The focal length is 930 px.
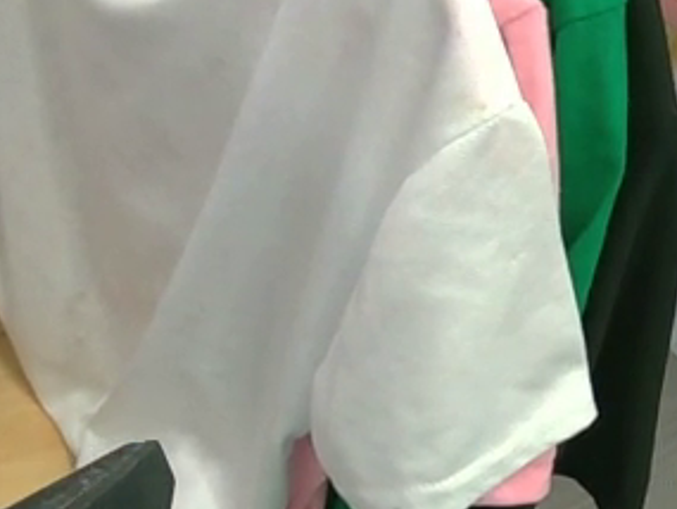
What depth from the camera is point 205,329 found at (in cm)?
45.0

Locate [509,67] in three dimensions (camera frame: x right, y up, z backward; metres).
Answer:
(0.055, 0.059, -0.303)

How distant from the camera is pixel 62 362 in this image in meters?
0.649

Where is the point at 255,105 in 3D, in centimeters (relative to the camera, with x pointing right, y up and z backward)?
(-3.0, 5.5, -36.5)

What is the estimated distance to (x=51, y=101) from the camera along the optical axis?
520mm

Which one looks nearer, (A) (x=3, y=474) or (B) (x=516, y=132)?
(B) (x=516, y=132)

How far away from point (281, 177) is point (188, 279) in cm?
8.7

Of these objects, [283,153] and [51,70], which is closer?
[283,153]

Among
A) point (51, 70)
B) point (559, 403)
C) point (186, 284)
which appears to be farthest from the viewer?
point (51, 70)

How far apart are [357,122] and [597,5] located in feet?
0.293

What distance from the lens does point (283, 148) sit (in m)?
0.364

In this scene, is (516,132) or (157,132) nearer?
(516,132)

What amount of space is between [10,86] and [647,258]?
0.357 meters

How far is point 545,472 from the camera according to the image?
0.367 m

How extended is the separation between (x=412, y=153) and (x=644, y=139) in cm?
8.4

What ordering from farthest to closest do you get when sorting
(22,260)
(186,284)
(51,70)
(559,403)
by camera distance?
1. (22,260)
2. (51,70)
3. (186,284)
4. (559,403)

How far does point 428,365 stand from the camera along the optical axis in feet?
1.080

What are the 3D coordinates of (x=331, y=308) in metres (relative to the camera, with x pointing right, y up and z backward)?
(-0.002, -0.021, -0.364)

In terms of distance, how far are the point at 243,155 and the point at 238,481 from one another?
20.4 cm

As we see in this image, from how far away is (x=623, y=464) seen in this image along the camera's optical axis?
0.401m

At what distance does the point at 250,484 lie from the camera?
48.5cm

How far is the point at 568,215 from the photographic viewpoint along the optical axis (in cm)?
33.4
